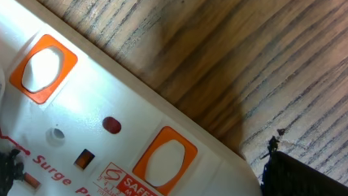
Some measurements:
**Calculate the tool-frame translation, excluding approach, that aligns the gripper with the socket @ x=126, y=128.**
Left: 0.4 centimetres, then up: 1.3 centimetres

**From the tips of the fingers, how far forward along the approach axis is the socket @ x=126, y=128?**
0.6 centimetres

